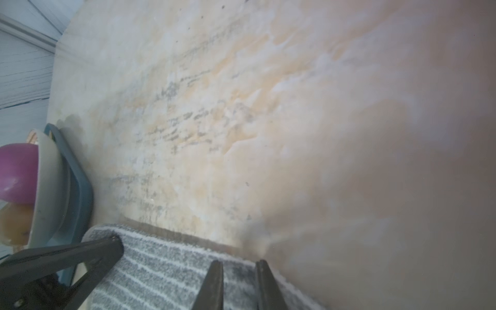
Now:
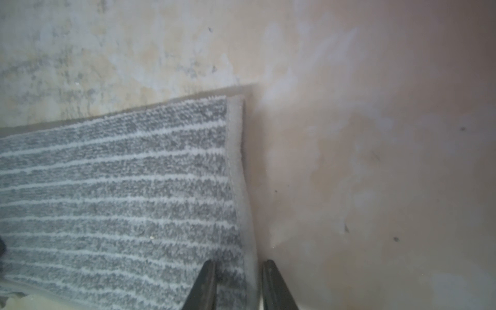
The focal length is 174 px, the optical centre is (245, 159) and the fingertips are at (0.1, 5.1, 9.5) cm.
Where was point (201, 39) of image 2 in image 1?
[239, 189]
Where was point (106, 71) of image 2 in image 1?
[171, 195]
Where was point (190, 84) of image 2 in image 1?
[228, 223]
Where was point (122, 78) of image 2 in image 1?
[180, 204]
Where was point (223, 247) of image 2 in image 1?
out of view
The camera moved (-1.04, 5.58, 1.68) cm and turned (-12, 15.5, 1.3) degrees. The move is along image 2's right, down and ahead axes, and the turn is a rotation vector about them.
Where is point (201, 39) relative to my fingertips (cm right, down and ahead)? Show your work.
In image 1: (239, 189)
Lens distortion: small, but non-square pixels can throw off triangulation
Estimated depth ≈ 9.4 cm
Right of the camera ≈ -2.4 cm
Down from the camera ≈ -6.0 cm
Offset = (right, down, depth) - fingertips = (-2.4, -6.0, 9.4) - (0.1, 5.1, 9.5) = (-2.5, -11.1, -0.1) cm
Between the fingers? no
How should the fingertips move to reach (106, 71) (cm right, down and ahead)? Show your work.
In image 1: (171, 195)
Lens distortion: small, but non-square pixels can throw off triangulation
Estimated depth ≈ 11.5 cm
Right of the camera ≈ -9.2 cm
Down from the camera ≈ -5.4 cm
Offset = (right, down, depth) - fingertips = (-9.2, -5.4, 11.5) - (0.1, 5.1, 9.5) = (-9.3, -10.5, 2.0) cm
Between the fingers? no
